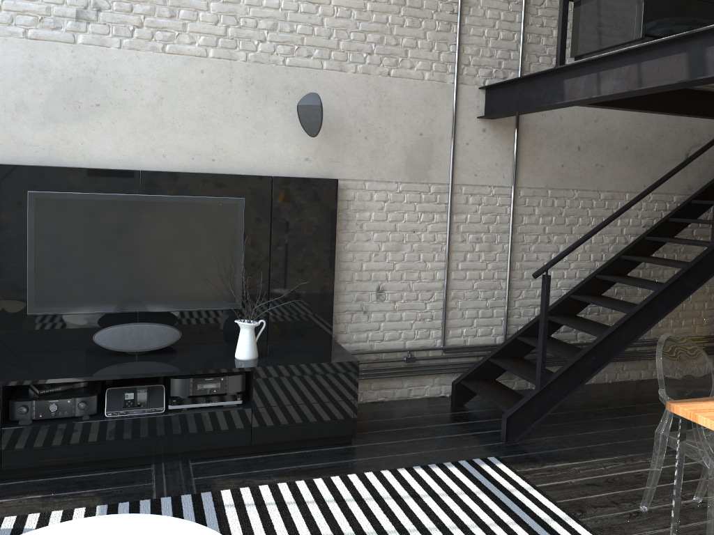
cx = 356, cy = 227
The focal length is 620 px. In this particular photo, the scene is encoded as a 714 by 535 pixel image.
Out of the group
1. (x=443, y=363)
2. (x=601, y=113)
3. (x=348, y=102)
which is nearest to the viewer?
(x=348, y=102)

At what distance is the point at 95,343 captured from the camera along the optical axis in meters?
4.02

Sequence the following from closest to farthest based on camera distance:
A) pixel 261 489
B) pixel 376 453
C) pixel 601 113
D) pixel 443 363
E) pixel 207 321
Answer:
pixel 261 489
pixel 376 453
pixel 207 321
pixel 443 363
pixel 601 113

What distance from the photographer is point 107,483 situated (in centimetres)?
337

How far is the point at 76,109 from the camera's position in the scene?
3958 millimetres

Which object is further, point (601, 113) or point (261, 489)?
point (601, 113)

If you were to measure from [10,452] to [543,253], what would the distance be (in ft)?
13.3

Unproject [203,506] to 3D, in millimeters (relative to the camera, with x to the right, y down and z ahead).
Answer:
(-785, 1430, 3163)

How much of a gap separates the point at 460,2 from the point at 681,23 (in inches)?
68.2

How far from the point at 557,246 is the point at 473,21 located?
1.99 meters

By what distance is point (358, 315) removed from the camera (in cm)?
471

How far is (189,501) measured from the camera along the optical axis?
321 centimetres

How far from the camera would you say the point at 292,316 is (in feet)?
14.6

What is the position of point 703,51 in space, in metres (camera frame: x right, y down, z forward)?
(1.69, -0.86, 3.01)

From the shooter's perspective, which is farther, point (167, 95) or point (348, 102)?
point (348, 102)

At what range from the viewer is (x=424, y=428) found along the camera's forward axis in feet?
14.2

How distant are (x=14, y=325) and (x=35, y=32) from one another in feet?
6.02

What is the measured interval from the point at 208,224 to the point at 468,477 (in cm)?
227

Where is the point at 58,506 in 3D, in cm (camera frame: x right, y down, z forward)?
(-151, 141, 313)

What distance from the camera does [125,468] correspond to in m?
3.56

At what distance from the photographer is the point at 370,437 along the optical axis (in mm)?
4132

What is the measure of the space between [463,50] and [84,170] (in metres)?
2.91

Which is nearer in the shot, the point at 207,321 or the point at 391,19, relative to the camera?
the point at 207,321
